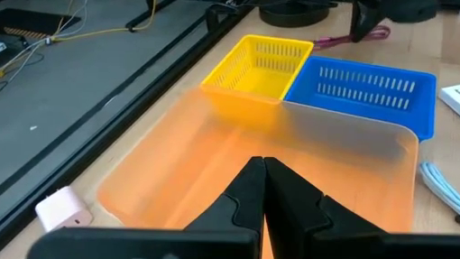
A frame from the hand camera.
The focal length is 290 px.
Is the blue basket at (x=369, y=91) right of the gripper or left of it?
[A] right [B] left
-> A
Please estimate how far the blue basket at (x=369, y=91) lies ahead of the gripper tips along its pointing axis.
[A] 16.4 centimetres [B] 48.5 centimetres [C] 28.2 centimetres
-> C
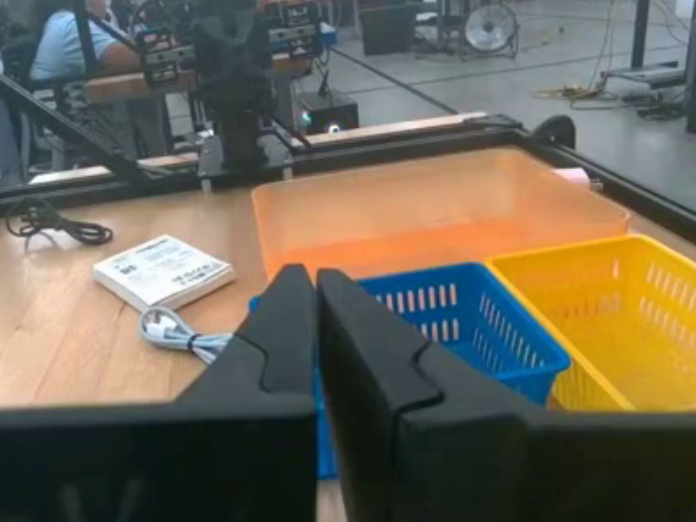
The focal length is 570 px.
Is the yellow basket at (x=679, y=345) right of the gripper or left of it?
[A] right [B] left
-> A
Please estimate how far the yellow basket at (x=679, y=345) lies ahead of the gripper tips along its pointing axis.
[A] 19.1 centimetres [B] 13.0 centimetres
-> A
